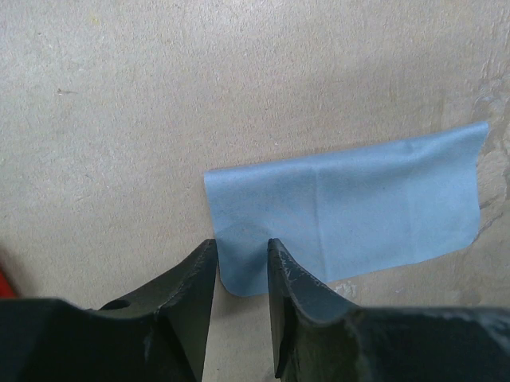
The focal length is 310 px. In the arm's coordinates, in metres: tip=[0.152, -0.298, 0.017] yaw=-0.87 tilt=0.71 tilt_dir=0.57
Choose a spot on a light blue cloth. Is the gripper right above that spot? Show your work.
Light blue cloth: at (363, 210)
Spot straight below the gripper: (241, 243)
Error right in the picture ≈ 0.062 m
Error up in the picture ≈ 0.016 m
Picture right, in the arm's axes = (cos(yaw), sin(yaw)) = (cos(-0.87), sin(-0.87)) = (0.645, -0.764)
Picture up, in the arm's axes = (-sin(yaw), cos(yaw)) = (0.764, 0.645)
Move = error right × picture right + error up × picture up = 0.062 × (0.645, -0.764) + 0.016 × (0.764, 0.645) = (0.052, -0.037) m
New position = tip + move = (0.152, -0.298) + (0.052, -0.037) = (0.204, -0.335) m
Length of the move = √(0.052² + (-0.037)²) = 0.064 m
Lined up (within 0.02 m)? 0.064 ≥ 0.02, so no
